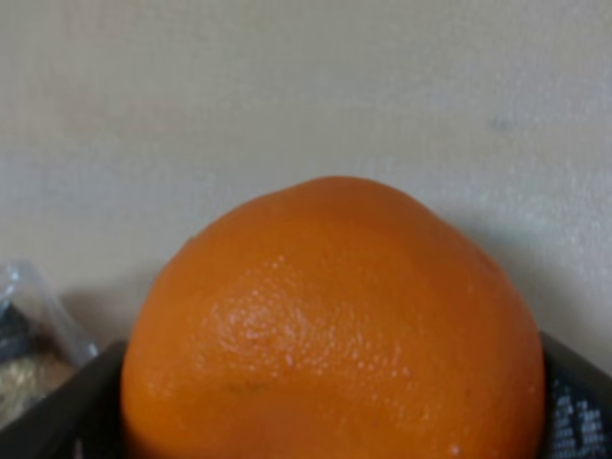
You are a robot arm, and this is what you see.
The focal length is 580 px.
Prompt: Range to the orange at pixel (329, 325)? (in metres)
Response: 0.080 metres.

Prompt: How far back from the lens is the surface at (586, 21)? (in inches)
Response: 6.7 inches.

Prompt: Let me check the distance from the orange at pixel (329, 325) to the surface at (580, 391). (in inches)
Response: 1.6 inches.

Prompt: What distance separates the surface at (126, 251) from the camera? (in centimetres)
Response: 16.3 centimetres.

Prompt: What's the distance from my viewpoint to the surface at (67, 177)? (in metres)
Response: 0.165 metres.

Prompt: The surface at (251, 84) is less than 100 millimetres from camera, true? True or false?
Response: False.

